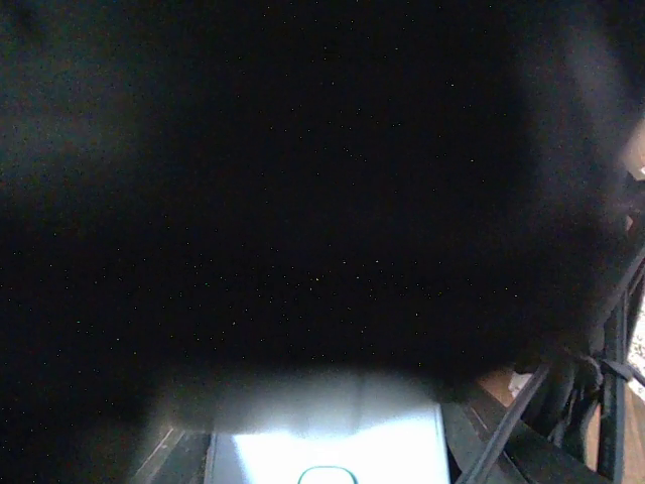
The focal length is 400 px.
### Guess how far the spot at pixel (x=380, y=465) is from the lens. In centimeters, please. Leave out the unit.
7.0

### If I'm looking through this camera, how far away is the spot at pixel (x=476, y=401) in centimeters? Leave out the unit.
7.1

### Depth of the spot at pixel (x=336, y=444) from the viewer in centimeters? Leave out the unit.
7.2

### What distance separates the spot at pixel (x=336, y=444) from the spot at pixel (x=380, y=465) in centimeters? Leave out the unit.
0.9

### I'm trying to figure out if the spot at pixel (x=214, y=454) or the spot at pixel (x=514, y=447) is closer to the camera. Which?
spot at pixel (x=514, y=447)

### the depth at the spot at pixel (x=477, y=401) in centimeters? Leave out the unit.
7.1

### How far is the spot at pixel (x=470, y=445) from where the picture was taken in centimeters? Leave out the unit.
6.8

